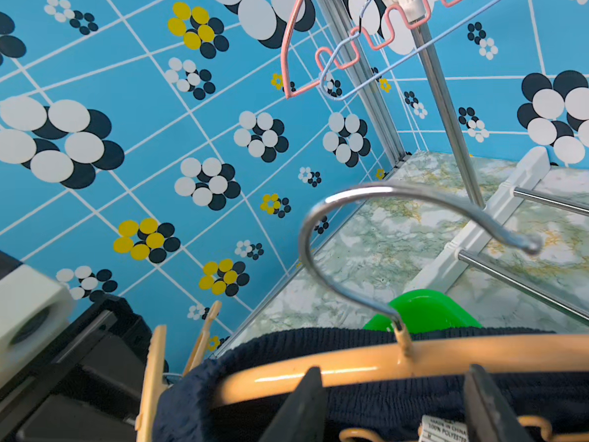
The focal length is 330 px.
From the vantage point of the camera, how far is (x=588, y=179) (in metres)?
0.476

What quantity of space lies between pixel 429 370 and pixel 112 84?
0.685 meters

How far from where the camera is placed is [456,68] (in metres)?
0.594

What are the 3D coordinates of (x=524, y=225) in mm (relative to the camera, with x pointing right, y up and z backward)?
(395, -9, -499)

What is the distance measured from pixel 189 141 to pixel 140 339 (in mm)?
496

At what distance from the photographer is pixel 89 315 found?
261 mm

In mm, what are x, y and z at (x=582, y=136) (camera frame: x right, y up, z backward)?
(493, 134, -463)

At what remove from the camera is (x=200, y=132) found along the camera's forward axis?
0.722m

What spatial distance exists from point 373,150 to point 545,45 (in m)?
0.519

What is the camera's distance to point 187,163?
726 mm

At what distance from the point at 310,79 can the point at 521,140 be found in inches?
19.42

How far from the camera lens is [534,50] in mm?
449

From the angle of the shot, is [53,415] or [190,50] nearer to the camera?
[53,415]

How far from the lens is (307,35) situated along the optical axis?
0.766 meters

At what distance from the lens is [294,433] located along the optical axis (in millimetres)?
73

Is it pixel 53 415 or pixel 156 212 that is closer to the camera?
pixel 53 415

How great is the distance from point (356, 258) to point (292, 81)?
0.406 meters

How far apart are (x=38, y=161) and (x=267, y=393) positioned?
2.067ft

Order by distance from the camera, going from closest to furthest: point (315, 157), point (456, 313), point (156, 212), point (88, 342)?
point (88, 342) < point (456, 313) < point (156, 212) < point (315, 157)

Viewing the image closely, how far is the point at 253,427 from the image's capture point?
0.578ft

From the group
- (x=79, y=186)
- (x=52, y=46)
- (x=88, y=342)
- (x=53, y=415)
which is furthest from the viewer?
(x=79, y=186)

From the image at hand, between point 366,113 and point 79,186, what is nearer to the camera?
point 79,186

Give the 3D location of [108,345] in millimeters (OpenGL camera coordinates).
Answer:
(-107, -70, -248)
